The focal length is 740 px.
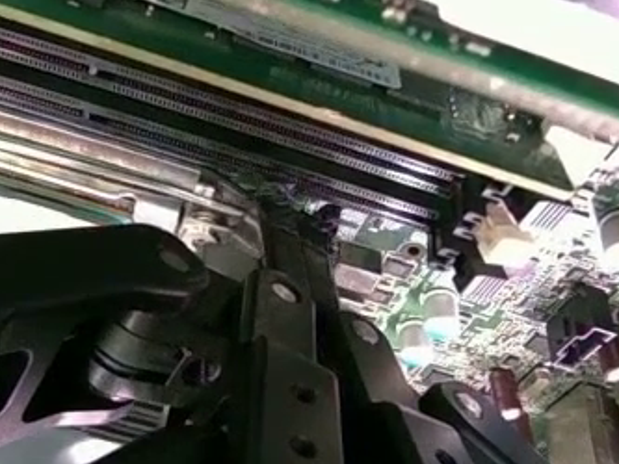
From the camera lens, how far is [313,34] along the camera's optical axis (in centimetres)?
4.8

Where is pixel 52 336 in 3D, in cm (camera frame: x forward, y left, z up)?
(9.5, 3.4, -1.4)

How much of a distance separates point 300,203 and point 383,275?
0.097 ft

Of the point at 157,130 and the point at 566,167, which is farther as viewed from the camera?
the point at 157,130

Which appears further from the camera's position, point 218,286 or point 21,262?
point 218,286

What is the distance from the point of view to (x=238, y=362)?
99 millimetres

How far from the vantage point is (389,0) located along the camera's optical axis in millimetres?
50

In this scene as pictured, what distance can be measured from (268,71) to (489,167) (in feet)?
0.107

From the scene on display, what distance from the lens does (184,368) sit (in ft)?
0.358

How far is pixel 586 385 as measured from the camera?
7.54 inches

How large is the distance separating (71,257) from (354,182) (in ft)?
0.205

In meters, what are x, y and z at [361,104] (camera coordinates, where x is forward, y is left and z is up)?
(0.104, -0.007, 0.017)

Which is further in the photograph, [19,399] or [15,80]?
[15,80]

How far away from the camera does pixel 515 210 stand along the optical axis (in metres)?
0.130

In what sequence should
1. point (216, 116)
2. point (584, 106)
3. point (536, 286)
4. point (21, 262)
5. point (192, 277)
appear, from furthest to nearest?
point (536, 286) → point (216, 116) → point (192, 277) → point (21, 262) → point (584, 106)

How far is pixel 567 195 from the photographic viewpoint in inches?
4.21

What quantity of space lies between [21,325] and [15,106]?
6.6 centimetres

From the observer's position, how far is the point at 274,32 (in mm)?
109

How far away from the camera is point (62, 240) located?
0.103 meters

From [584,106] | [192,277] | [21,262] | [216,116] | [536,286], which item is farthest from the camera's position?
[536,286]

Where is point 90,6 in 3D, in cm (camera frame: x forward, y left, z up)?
(9.8, 2.9, 3.0)

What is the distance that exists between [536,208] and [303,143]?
0.042 metres
